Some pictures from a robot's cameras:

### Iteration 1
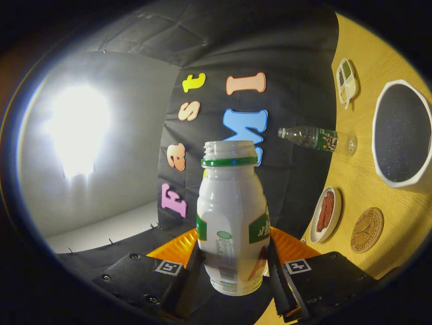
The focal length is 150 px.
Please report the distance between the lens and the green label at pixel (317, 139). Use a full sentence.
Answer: The green label at pixel (317, 139) lies at roughly 29.5 cm from the camera.
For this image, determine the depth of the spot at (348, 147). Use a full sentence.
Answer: The distance between the camera and the spot at (348, 147) comes out to 25.4 cm.

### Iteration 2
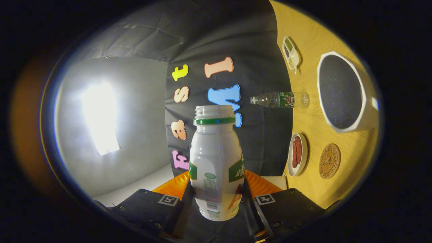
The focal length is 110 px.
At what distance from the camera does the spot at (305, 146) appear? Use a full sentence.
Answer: From the viewpoint of this photo, the spot at (305, 146) is 26.6 cm away.
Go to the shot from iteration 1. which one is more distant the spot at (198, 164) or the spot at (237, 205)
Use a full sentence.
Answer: Between the spot at (198, 164) and the spot at (237, 205), the more distant from the lens is the spot at (198, 164).
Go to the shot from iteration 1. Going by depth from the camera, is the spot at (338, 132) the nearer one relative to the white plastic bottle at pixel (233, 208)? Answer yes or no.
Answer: no
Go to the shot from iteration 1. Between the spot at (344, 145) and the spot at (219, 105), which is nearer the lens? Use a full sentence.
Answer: Checking the spot at (219, 105) against the spot at (344, 145), the one with less depth is the spot at (344, 145).
